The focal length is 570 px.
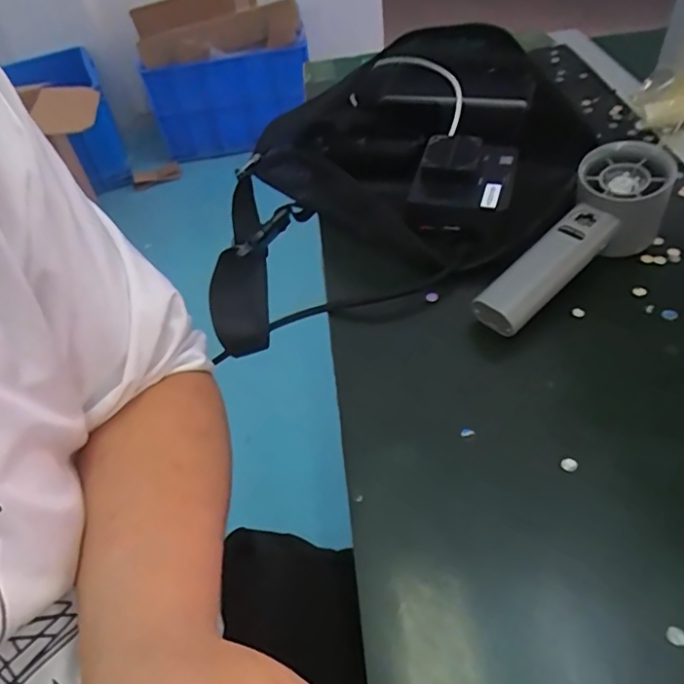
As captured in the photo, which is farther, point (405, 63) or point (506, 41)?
point (405, 63)

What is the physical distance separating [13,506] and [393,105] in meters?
0.424

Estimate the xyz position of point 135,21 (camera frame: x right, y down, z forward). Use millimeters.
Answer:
(-752, -1167, 2061)

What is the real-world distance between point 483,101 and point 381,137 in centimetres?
9.1

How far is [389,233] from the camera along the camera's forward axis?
1.343ft

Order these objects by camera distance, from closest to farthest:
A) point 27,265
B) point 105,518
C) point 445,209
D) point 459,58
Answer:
point 27,265, point 105,518, point 445,209, point 459,58

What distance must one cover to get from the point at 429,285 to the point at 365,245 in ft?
0.239

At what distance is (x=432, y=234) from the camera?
41.3 centimetres

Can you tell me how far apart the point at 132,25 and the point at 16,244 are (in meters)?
2.264

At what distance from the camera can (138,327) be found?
0.321 meters

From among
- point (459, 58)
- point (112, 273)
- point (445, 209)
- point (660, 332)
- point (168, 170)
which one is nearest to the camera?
point (112, 273)

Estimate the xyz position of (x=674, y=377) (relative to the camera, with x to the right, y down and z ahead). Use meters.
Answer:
(0.189, 0.020, 0.321)

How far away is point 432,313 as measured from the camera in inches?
15.02

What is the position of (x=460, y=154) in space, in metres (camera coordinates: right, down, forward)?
(0.087, -0.138, 0.417)

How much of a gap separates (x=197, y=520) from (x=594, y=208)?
0.302 meters

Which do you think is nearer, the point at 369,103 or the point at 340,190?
the point at 340,190

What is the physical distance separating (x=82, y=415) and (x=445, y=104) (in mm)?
366

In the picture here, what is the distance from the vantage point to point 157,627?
199mm

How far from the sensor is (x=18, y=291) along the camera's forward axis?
0.757 feet

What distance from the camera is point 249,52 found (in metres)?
2.012

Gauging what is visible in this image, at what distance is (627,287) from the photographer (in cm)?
37.1

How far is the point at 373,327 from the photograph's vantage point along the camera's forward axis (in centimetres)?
37.8

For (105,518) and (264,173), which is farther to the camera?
(264,173)
